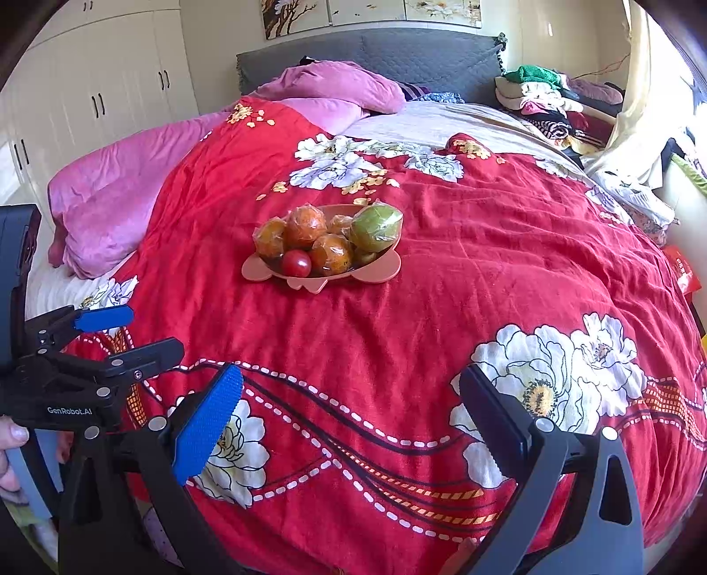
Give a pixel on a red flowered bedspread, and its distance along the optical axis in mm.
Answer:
(486, 274), 213 mm

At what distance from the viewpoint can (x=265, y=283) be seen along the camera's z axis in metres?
0.257

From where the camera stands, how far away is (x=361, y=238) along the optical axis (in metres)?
0.239

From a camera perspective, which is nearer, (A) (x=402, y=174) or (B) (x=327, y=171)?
(A) (x=402, y=174)

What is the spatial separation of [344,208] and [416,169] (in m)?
0.169

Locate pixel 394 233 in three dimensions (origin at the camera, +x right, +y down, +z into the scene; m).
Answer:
(0.040, -0.052, 0.238)

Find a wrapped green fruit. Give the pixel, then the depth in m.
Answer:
(376, 225), 0.233 m

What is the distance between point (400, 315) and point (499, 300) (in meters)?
0.082

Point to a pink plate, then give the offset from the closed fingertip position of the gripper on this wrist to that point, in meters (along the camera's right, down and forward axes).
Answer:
(380,270), offset (0.025, -0.055, 0.102)

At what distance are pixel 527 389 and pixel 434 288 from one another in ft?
0.361

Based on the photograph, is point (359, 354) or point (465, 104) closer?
point (359, 354)

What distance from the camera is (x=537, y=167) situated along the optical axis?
424 millimetres

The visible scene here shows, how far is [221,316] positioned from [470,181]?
1.309 feet

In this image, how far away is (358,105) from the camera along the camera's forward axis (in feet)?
2.813

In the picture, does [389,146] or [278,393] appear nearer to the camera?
[278,393]

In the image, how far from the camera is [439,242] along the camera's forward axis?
26.7cm

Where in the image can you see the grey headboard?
(375,53)

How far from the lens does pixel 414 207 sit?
318mm

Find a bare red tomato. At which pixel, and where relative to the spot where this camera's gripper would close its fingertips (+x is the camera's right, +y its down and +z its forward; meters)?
(296,263), offset (-0.049, -0.062, 0.110)

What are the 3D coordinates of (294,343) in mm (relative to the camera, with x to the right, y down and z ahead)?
(-44, 41, 209)

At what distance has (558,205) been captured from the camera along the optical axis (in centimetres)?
29.4

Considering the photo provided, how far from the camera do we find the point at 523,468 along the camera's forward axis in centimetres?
5.4
